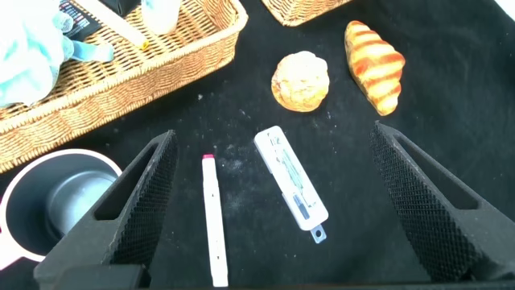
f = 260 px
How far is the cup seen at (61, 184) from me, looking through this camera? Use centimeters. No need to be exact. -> Around 25 centimeters.
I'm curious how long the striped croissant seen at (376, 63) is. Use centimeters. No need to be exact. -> 14 centimeters end to end.
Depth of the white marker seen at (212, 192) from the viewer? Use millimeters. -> Roughly 275 millimeters from the viewpoint.
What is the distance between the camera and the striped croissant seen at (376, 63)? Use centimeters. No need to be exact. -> Estimated at 37 centimeters.
